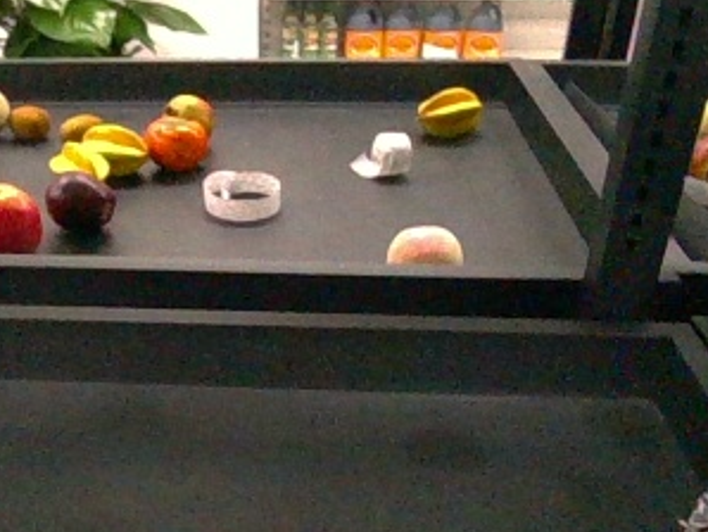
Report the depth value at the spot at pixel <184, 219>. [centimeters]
116.5 centimeters

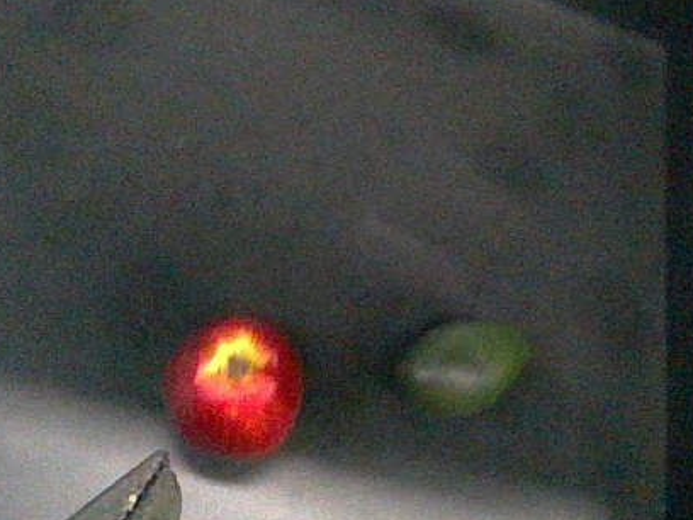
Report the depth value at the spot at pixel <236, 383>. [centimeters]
34.2 centimeters

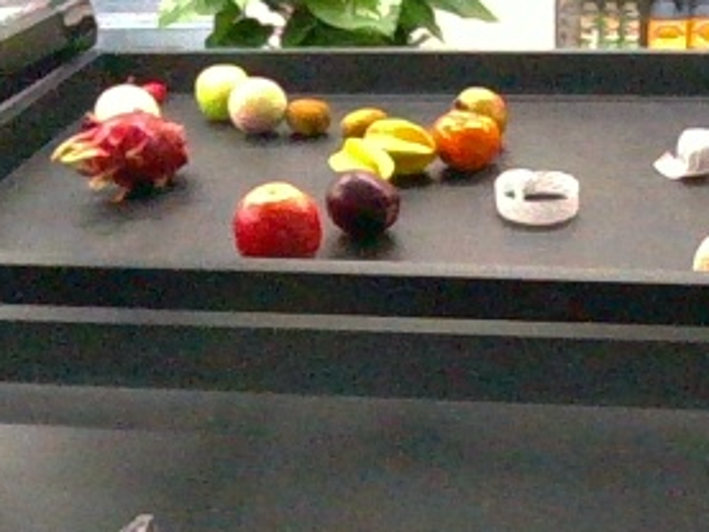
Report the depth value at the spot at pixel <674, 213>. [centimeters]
115.1 centimeters

